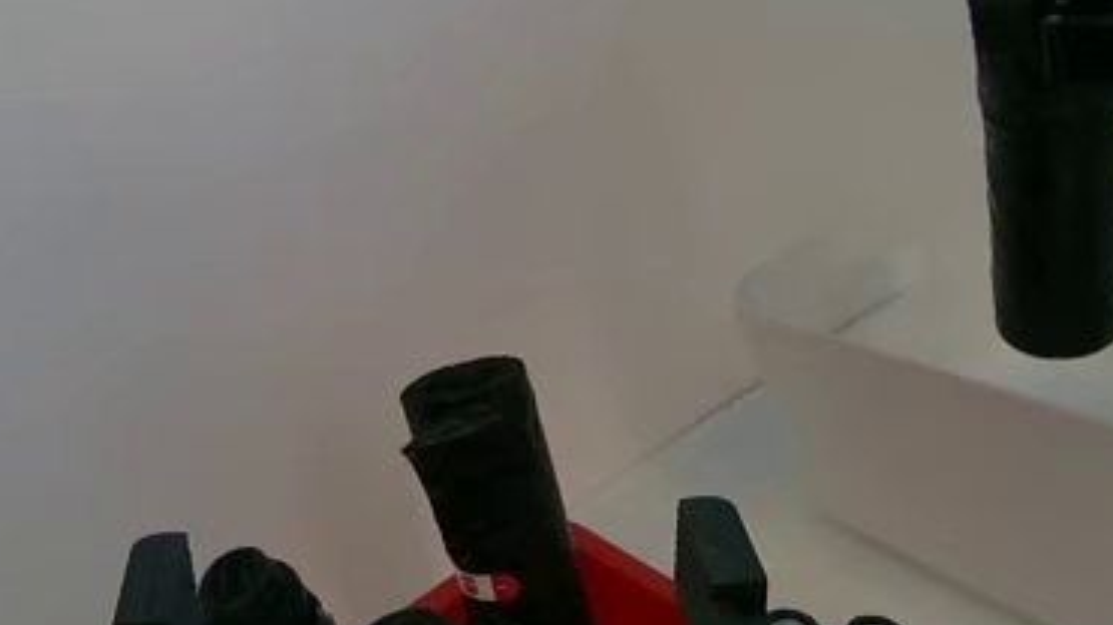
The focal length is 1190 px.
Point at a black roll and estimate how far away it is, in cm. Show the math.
Position in the image: (479, 452)
Edges: (468, 597), (572, 566)
Span in the image = √((572 - 468)² + (597 - 566)²) = 109 px
Actual span ≈ 3.8 cm
Depth = focal length · actual span / span in the image = 1190 · 3.8 / 109 = 41.5 cm
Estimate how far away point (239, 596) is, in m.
0.34
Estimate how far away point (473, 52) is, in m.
0.56
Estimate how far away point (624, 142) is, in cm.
60.0
